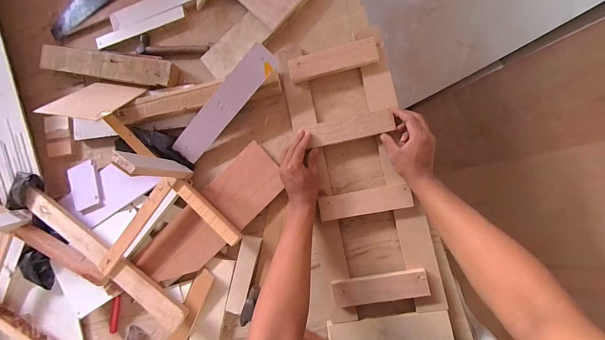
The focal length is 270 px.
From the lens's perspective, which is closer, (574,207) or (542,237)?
(574,207)

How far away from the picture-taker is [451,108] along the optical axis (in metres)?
1.034

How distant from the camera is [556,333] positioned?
0.911ft

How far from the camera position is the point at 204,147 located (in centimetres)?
62.1

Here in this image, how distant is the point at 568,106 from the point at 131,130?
1.166 m

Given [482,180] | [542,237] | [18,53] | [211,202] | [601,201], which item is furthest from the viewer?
[482,180]

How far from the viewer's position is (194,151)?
0.619m

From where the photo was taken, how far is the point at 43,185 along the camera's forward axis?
658 mm

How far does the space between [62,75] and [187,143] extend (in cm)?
47.1

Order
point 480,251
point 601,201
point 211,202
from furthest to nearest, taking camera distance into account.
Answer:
point 601,201
point 211,202
point 480,251

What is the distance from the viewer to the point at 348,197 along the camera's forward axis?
553 millimetres

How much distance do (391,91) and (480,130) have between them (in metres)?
0.628

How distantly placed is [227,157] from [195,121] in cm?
10.9

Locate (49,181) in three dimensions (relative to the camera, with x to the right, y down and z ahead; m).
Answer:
(-0.632, 0.029, 0.665)

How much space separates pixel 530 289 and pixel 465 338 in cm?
29.5

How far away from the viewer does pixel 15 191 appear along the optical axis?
0.638 m

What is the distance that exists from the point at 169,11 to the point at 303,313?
2.502 feet

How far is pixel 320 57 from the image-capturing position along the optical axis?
0.575m

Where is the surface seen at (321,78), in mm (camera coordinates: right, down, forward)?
(42, -205, 595)

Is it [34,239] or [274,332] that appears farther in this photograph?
[34,239]

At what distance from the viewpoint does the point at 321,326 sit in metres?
0.598

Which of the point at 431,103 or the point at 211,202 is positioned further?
the point at 431,103

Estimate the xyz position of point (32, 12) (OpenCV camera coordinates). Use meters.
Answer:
(-0.737, -0.430, 0.727)
